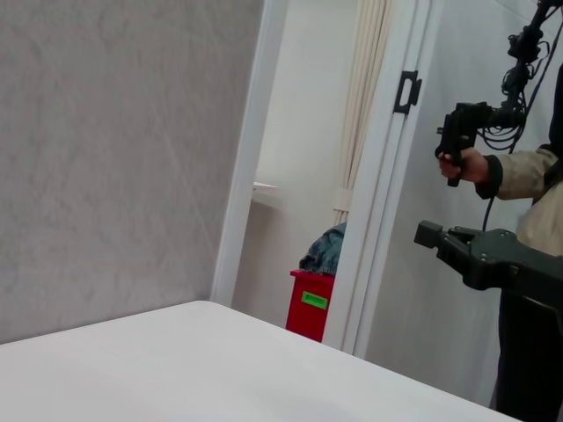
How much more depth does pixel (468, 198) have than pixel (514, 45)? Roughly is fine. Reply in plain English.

Pixel (468, 198) is 0.4m farther back.

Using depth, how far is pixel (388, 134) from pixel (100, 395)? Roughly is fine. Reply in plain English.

1.2m

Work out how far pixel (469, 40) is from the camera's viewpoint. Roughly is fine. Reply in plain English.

It's 1.6m away.

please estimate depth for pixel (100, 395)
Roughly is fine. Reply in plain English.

Looks like 0.5m.

